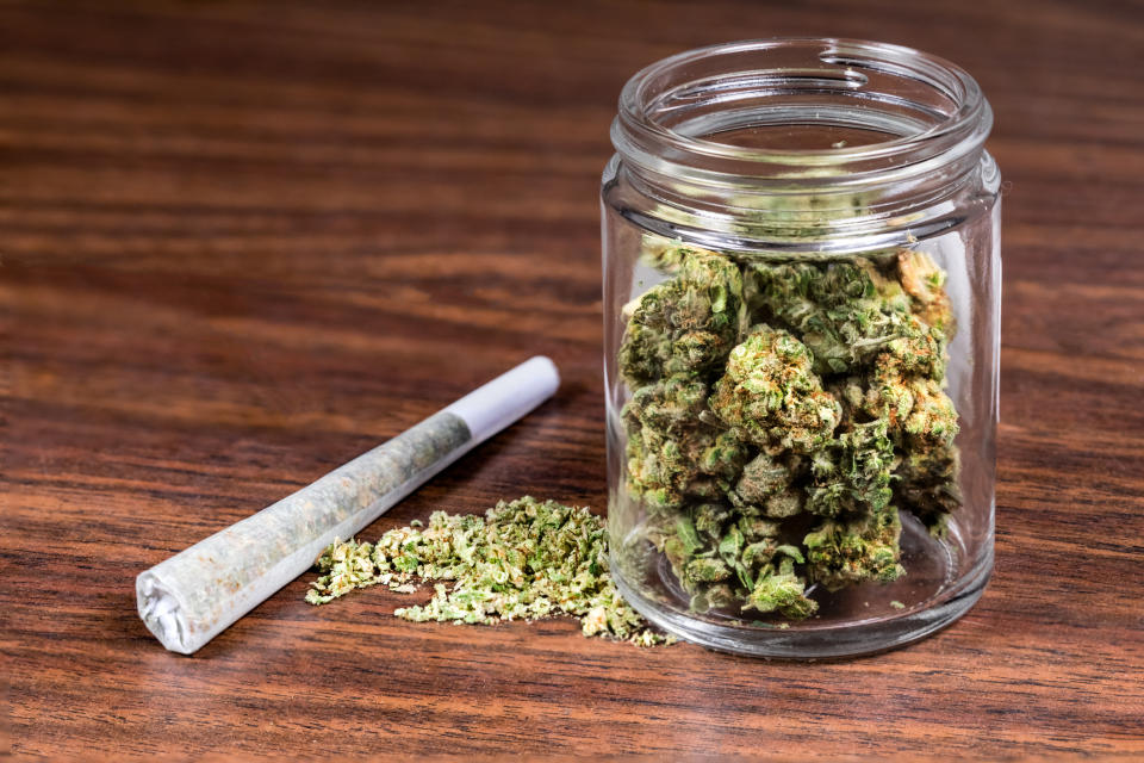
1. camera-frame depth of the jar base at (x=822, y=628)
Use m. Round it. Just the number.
0.34
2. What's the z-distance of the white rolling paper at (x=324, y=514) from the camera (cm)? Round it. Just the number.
37
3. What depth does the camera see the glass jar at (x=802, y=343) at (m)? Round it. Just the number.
0.33
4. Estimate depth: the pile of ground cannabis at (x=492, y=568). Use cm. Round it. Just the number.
36
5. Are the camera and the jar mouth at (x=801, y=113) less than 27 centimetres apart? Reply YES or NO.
NO
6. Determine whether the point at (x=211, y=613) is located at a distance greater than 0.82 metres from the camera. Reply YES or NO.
NO
